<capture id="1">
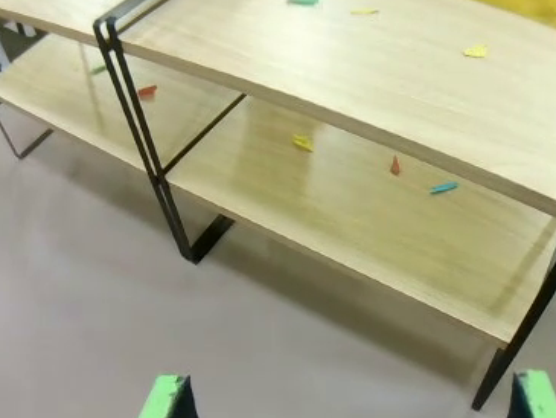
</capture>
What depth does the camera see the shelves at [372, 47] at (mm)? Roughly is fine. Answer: ~395 millimetres
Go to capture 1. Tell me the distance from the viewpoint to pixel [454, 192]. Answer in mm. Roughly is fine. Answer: ~522 millimetres
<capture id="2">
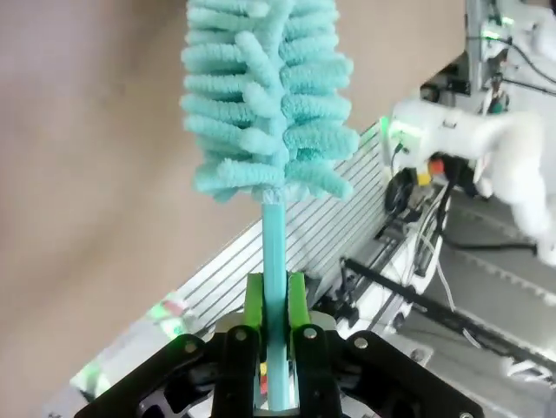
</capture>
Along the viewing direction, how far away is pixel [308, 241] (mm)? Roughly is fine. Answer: ~664 millimetres
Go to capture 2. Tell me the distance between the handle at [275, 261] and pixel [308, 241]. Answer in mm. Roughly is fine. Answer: ~546 millimetres
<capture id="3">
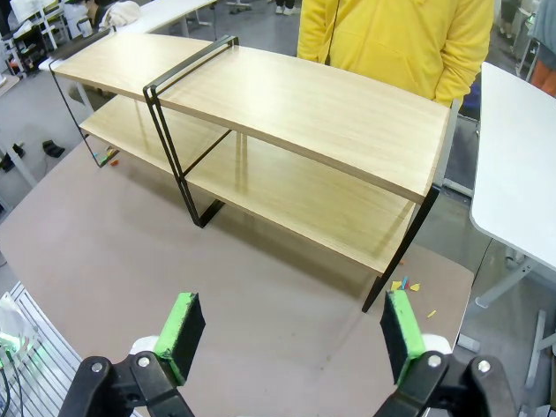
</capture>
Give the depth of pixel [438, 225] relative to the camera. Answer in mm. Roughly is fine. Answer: ~1569 millimetres
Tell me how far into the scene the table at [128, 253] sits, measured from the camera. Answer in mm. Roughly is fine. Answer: ~642 millimetres
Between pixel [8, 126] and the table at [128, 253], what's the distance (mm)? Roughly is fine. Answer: ~3250 millimetres
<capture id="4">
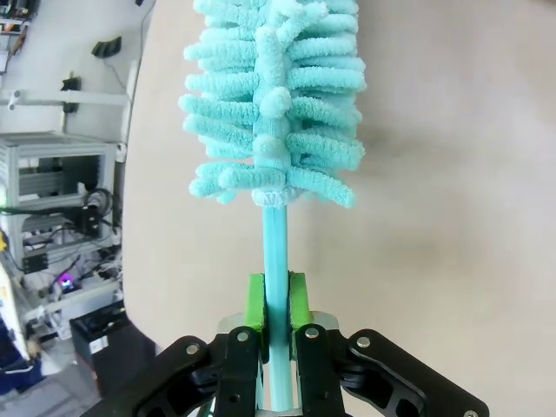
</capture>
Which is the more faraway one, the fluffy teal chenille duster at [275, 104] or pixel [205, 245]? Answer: pixel [205, 245]
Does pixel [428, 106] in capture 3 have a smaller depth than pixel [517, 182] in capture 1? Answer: no
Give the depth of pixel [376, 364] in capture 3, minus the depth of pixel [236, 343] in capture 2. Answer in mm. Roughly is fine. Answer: 381 millimetres
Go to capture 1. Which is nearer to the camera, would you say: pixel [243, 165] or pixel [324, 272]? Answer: pixel [243, 165]
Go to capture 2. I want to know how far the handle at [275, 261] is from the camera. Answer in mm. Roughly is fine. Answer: ~122 millimetres
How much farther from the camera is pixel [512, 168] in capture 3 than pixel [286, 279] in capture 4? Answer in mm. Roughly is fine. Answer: 654 millimetres
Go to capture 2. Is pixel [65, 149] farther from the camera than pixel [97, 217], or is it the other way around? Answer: pixel [97, 217]
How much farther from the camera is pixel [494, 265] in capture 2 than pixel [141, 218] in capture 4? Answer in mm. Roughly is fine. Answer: 2333 millimetres
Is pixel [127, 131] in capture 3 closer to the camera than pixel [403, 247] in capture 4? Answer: no
